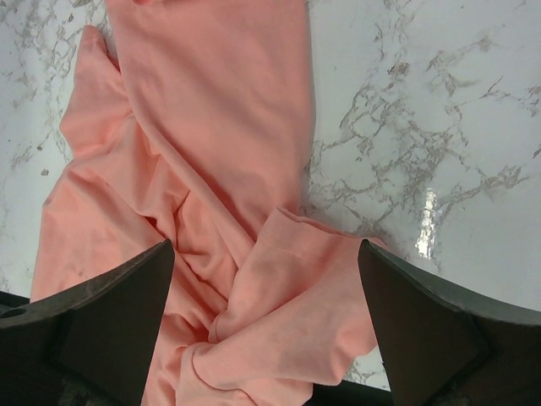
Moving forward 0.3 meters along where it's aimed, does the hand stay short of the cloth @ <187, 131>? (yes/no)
no
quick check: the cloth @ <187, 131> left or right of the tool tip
left
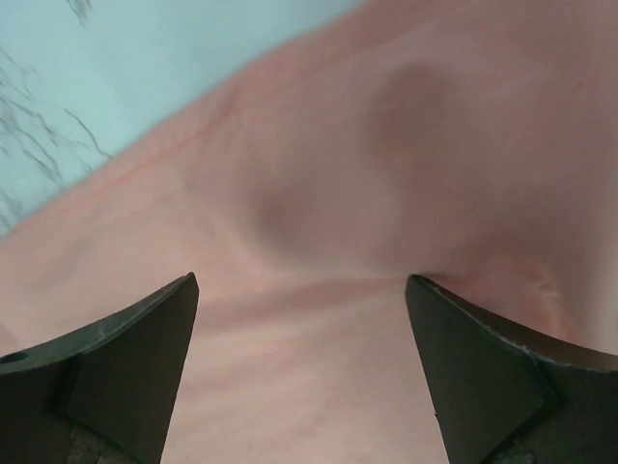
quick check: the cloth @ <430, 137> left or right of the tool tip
right
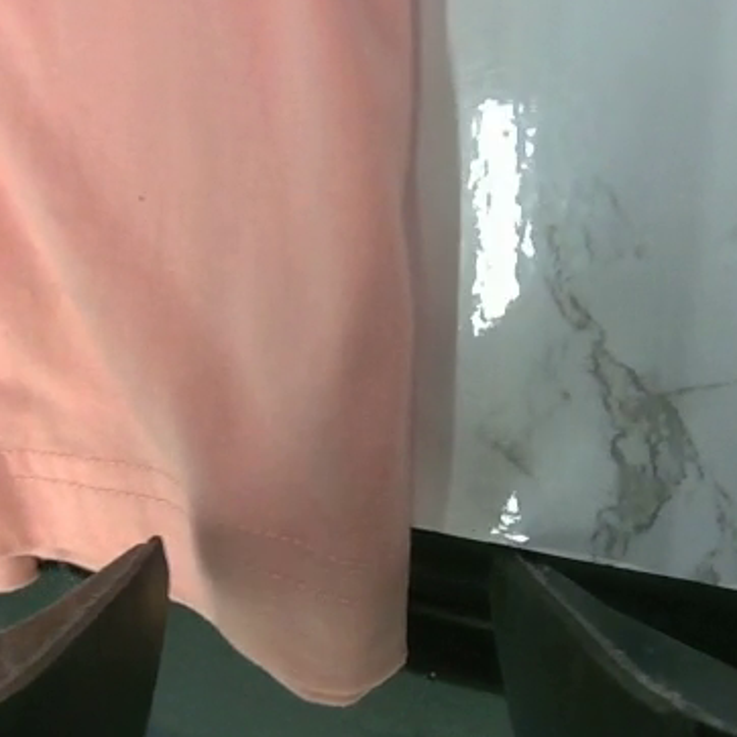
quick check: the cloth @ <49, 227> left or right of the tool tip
left
